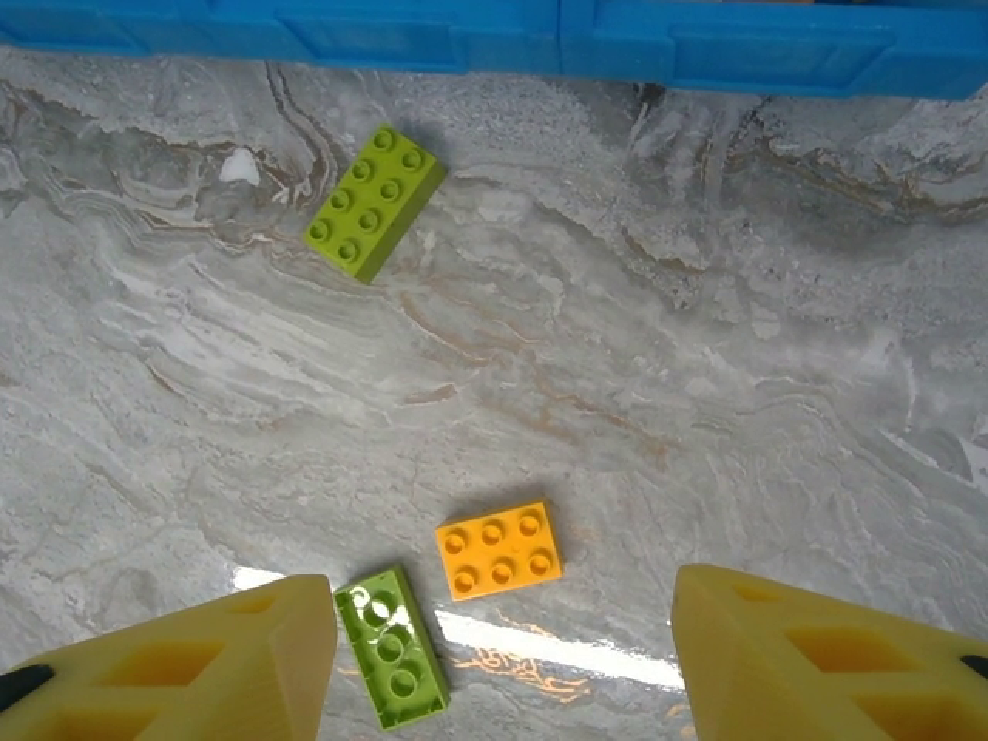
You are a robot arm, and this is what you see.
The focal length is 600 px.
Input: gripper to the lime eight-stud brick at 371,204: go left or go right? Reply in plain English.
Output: That's left.
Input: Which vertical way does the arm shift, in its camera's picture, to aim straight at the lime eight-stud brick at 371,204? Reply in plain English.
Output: Should be up.
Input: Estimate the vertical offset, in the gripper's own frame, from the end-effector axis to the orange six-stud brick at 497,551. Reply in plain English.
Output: Move the gripper 10.2 cm down.
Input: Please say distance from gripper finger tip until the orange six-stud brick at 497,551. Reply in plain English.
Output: 16.0 cm in a straight line.
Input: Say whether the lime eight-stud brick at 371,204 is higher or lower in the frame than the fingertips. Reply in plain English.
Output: In the frame, the lime eight-stud brick at 371,204 appears higher than the fingertips.
